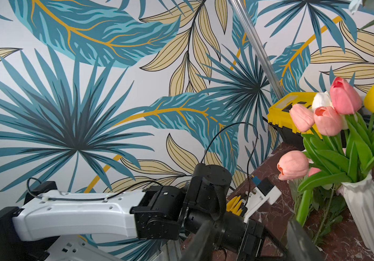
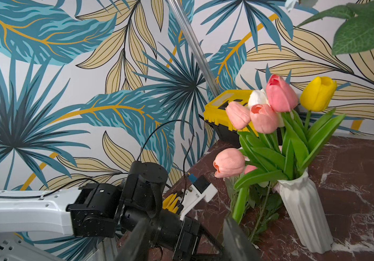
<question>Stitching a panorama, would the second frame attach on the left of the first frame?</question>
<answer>no</answer>
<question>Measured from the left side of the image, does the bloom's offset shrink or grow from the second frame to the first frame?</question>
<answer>grow</answer>
